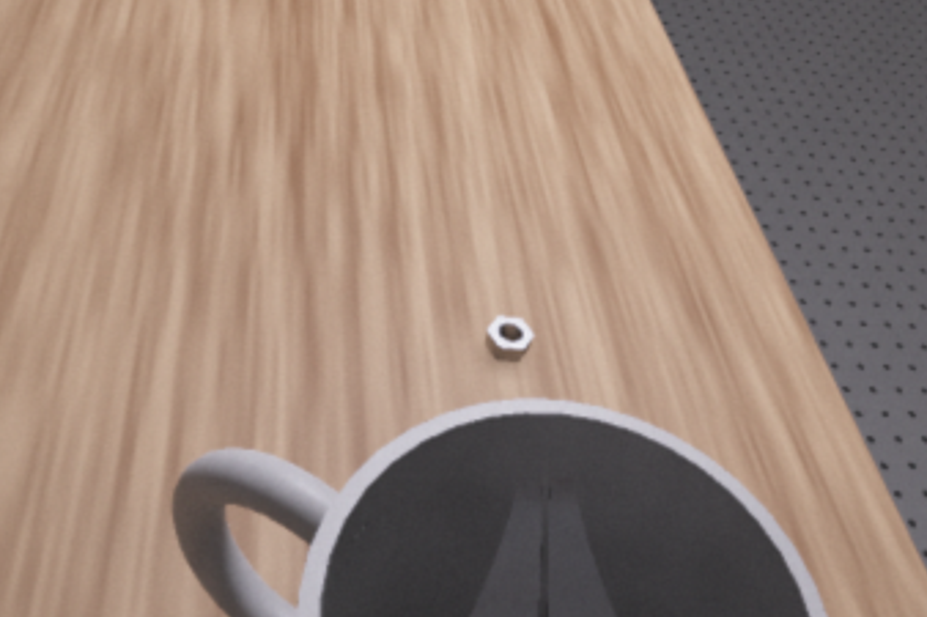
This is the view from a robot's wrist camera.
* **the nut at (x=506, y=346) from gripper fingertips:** 13.9 centimetres.
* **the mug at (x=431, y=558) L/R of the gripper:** Left.
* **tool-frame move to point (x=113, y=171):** Left: 14.7 centimetres / up: 2.0 centimetres / forward: 17.7 centimetres.
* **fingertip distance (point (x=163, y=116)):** 25.6 centimetres.
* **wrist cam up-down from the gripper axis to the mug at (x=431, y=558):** Down: 3.4 centimetres.
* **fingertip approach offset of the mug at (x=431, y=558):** 3.2 centimetres.
